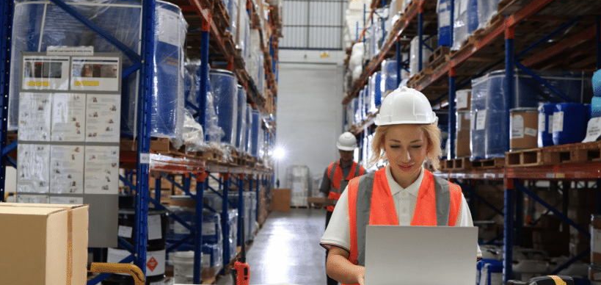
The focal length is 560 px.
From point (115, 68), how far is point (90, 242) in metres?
1.10

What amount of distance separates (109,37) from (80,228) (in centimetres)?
187

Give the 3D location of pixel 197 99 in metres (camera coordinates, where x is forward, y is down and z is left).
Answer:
(5.99, -0.46, 1.10)

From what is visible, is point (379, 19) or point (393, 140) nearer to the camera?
point (393, 140)

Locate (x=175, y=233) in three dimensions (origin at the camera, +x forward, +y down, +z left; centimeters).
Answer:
(647, 105, 145)

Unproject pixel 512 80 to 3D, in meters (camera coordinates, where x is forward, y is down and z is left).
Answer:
(5.63, -0.62, -2.10)

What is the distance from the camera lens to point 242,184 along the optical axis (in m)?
9.15

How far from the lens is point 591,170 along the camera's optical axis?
13.4ft

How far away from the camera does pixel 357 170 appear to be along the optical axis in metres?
6.21

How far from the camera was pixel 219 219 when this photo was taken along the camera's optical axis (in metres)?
7.21

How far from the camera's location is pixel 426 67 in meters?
8.46

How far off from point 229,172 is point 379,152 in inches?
212

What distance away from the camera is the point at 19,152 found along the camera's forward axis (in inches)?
138

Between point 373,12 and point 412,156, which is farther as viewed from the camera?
point 373,12

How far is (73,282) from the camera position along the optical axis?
6.37ft

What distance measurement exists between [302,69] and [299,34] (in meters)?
1.83

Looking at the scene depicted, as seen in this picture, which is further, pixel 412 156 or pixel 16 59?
pixel 16 59

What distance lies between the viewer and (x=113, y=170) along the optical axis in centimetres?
352

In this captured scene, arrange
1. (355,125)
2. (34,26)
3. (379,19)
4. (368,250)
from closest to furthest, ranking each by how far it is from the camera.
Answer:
(368,250) → (34,26) → (379,19) → (355,125)

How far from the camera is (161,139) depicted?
384 cm

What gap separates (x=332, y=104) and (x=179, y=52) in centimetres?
1985

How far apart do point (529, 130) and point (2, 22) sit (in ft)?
14.4

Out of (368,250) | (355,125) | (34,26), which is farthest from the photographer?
(355,125)
